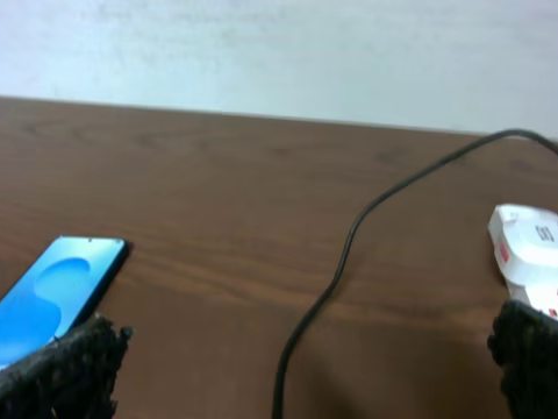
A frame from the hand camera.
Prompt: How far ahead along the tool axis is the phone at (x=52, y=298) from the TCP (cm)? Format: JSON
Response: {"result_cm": 16.8}

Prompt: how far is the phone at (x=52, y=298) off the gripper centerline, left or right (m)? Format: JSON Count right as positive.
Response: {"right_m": -0.192}

